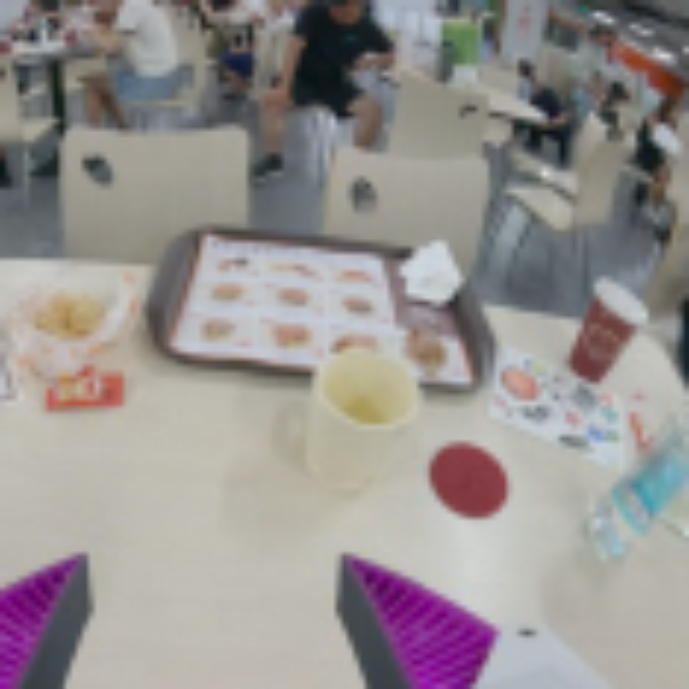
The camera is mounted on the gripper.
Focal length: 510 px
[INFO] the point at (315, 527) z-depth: 427 millimetres.
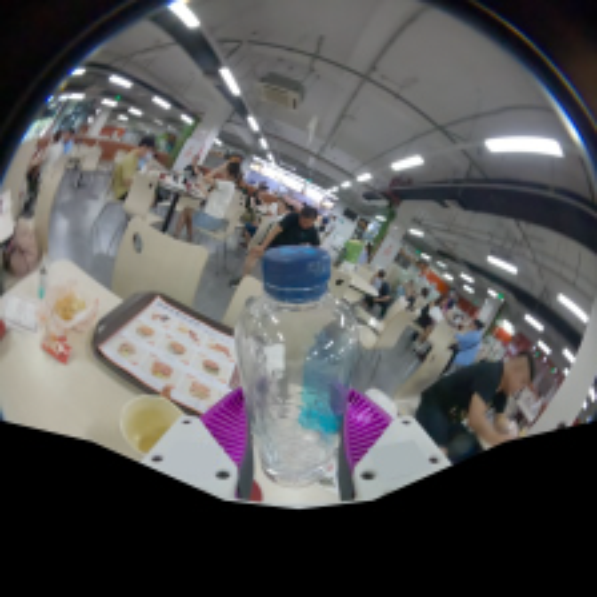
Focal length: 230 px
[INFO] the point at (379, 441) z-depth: 77 millimetres.
